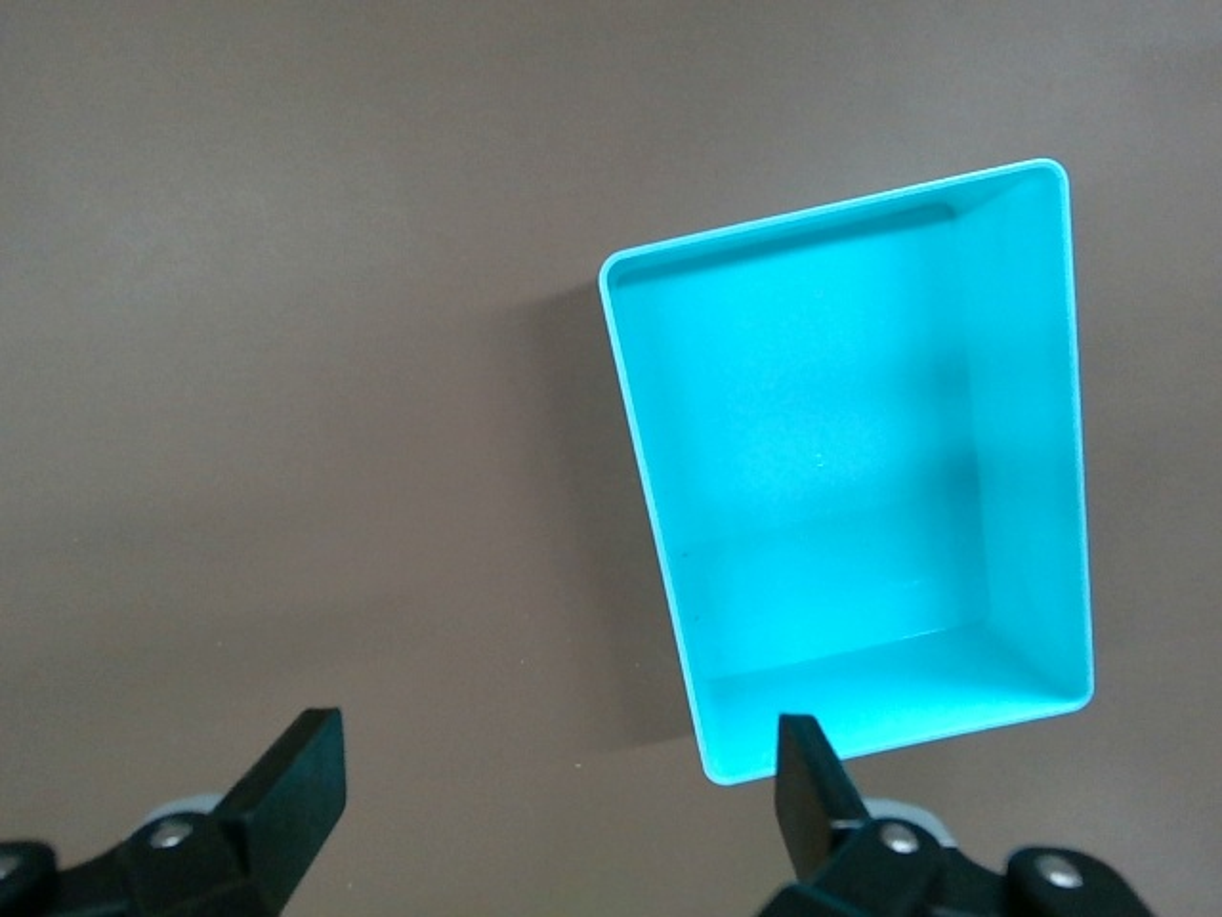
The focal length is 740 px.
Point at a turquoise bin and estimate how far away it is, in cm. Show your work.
Pixel: (850, 373)
Opposite edges: (651, 521), (1079, 429)
Size in the image = √((1079 - 651)² + (521 - 429)²) = 438 px
Physical size ≈ 26.0 cm
Depth = focal length · physical size / size in the image = 740 · 26.0 / 438 = 43.9 cm
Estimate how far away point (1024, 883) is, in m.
0.094
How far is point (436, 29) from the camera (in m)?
0.429
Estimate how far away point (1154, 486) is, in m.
0.514
